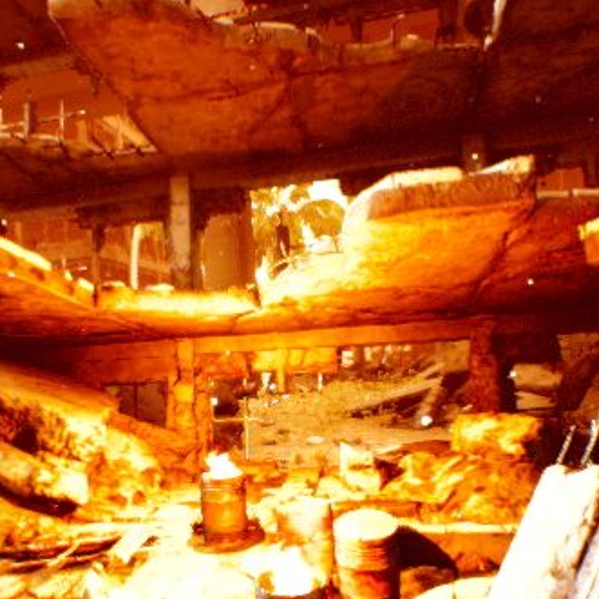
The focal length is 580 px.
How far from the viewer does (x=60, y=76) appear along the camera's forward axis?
2799cm

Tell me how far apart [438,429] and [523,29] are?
8403 mm

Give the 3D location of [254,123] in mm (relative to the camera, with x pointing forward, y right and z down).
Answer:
(9550, -756, -2595)

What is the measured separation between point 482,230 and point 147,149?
6953mm

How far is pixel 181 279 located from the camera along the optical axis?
1044 centimetres

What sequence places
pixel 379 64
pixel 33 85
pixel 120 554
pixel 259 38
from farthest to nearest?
pixel 33 85 → pixel 379 64 → pixel 259 38 → pixel 120 554

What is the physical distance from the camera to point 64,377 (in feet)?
31.9

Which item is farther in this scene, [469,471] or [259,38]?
[259,38]

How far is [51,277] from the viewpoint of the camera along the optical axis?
6.81 m

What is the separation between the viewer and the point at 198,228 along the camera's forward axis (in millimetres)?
10942

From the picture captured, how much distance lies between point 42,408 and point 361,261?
4889 mm

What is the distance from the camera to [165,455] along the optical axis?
940 centimetres

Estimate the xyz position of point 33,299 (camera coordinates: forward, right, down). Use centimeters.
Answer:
(703, -332, 3)

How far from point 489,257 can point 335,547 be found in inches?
136

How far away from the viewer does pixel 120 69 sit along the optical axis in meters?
8.03

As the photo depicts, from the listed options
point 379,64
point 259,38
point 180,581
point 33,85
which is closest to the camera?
point 180,581

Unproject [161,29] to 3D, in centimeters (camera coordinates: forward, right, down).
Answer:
(740, -167, -308)

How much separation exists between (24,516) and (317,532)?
14.6 feet

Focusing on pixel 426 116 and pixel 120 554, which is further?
pixel 426 116

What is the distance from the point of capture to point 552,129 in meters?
10.1

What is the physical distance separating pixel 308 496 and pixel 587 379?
697cm

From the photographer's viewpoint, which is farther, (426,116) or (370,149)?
(370,149)

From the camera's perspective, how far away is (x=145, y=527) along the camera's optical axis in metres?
6.22
